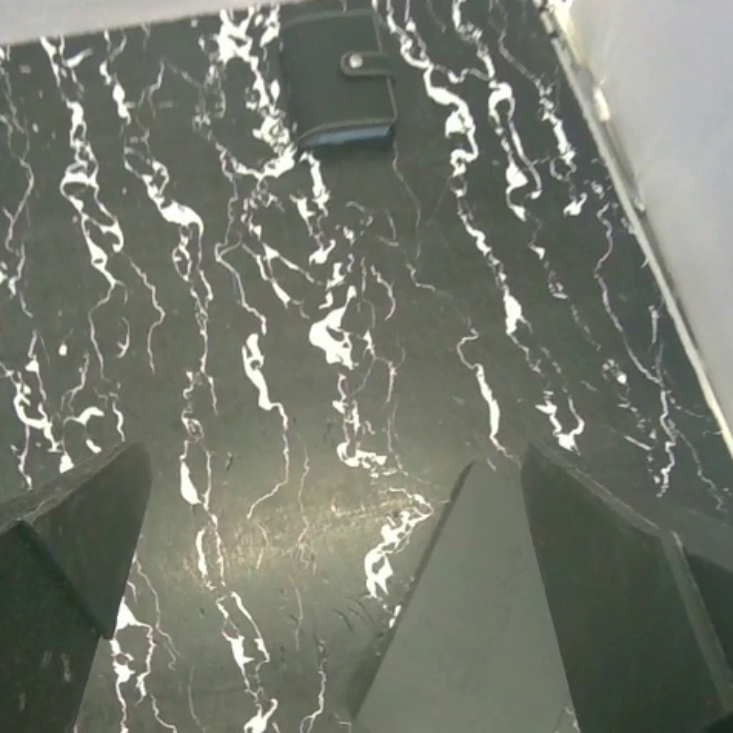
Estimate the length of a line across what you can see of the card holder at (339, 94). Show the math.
True size ≈ 7.9 cm
Opposite edges: (285, 84), (392, 70)
Size in pixels = √((392 − 285)² + (84 − 70)²) = 108 px
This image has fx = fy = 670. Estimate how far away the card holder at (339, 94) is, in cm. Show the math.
Depth = focal length × true size ÷ size in pixels = 670 × 7.9 ÷ 108 = 49.0 cm
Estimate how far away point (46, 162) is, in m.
0.474
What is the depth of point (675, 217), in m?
0.484
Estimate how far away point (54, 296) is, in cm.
44.3
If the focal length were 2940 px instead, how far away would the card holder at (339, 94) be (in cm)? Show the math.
Depth = focal length × true size ÷ size in pixels = 2940 × 7.9 ÷ 108 = 215.1 cm
